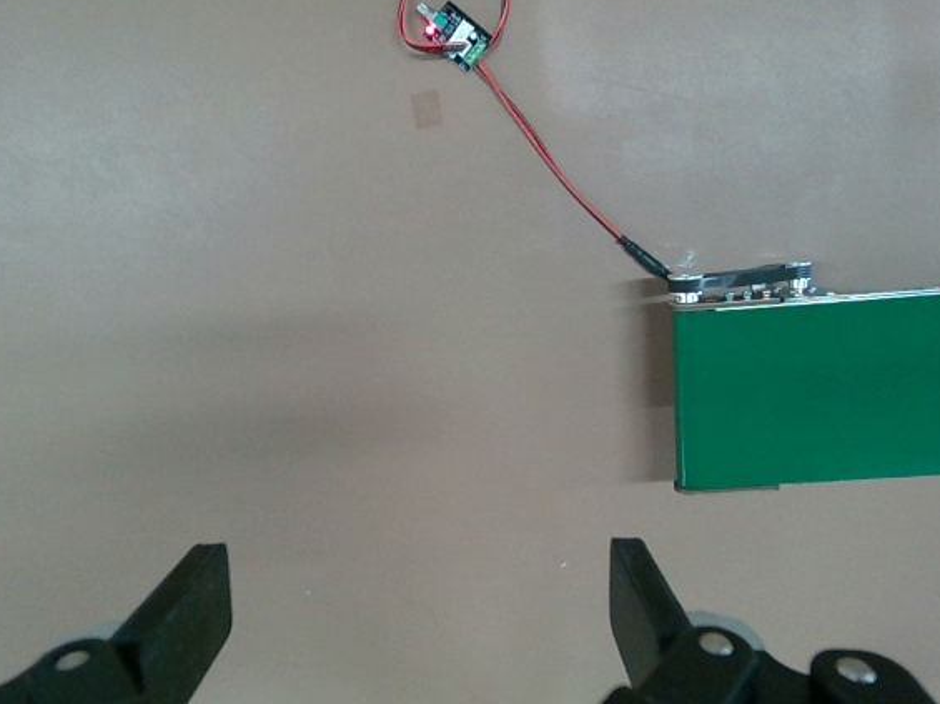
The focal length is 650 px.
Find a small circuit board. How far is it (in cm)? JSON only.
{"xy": [450, 25], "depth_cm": 53.0}
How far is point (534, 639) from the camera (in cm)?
62.9
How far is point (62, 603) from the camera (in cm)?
64.3
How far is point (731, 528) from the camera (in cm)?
60.1
